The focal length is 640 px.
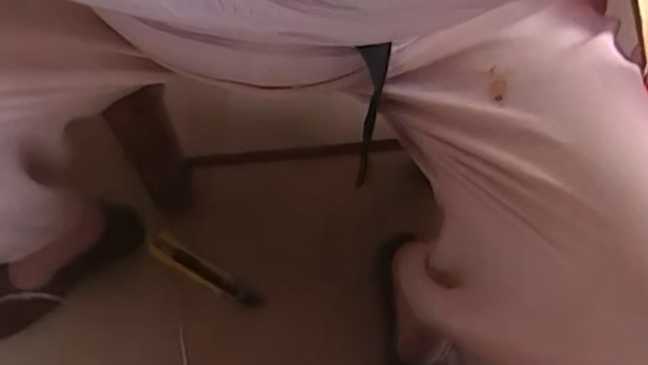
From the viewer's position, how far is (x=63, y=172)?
0.635 meters

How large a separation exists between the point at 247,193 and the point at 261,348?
194 mm

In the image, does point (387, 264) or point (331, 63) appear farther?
point (387, 264)

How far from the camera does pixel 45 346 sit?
80.1 centimetres

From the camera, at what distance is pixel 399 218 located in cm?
76.7

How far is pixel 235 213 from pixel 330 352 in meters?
0.211

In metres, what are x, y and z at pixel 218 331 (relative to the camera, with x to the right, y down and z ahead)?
(-0.129, 0.183, 0.793)

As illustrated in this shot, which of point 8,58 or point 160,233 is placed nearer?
point 8,58

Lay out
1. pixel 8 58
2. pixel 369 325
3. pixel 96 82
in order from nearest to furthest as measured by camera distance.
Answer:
1. pixel 8 58
2. pixel 96 82
3. pixel 369 325

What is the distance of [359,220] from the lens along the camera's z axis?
790 millimetres

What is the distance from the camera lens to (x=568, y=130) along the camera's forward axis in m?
0.384

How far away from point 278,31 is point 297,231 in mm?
526

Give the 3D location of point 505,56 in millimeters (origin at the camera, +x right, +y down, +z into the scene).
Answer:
(115, -80, 408)

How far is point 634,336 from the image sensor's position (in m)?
0.343

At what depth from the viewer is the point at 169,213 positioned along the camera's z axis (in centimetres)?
82.6

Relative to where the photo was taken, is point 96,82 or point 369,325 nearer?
point 96,82

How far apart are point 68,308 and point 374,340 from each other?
0.393m

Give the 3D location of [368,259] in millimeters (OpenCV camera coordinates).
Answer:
(54, 93, 779)

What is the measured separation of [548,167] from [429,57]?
0.108 metres

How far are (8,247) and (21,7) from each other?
0.324 meters

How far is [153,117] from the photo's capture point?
66.8 centimetres

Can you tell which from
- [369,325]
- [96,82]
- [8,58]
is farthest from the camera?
[369,325]

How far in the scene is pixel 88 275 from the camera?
0.845 metres
